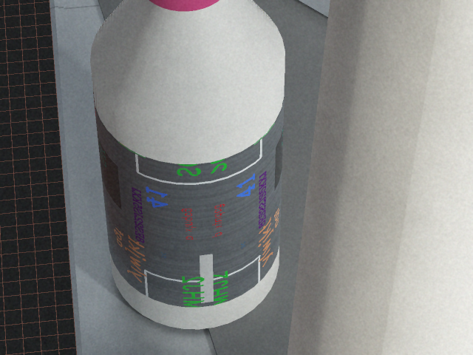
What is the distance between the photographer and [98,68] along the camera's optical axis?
580mm

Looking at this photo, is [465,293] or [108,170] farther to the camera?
[108,170]

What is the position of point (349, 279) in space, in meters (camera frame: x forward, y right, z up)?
(0.359, 0.022, -0.020)

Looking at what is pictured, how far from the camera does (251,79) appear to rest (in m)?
0.571

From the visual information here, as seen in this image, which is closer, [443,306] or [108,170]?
[443,306]

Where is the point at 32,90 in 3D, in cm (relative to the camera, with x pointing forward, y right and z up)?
(158.3, -17.9, 7.6)

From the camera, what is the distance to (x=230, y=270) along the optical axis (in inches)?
25.04

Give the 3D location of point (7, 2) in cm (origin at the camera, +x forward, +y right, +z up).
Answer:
(164.6, -20.9, 16.0)

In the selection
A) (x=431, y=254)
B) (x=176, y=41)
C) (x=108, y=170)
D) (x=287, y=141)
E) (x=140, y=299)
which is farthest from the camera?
(x=287, y=141)

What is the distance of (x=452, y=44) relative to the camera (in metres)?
0.311

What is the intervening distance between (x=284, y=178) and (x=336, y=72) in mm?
363

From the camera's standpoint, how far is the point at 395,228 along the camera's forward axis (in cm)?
34.1

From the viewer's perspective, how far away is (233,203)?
60.5 centimetres

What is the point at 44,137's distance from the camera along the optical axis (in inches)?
61.08

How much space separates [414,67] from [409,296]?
0.172ft

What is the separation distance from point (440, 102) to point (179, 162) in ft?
0.879

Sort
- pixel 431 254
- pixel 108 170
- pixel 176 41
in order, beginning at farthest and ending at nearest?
pixel 108 170 → pixel 176 41 → pixel 431 254

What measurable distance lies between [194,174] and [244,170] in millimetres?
18

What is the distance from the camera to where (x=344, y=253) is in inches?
14.02

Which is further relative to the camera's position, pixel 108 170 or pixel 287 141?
pixel 287 141

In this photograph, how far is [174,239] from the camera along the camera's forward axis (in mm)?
617

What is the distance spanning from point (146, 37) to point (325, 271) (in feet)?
0.690

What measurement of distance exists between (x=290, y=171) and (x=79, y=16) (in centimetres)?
12.1
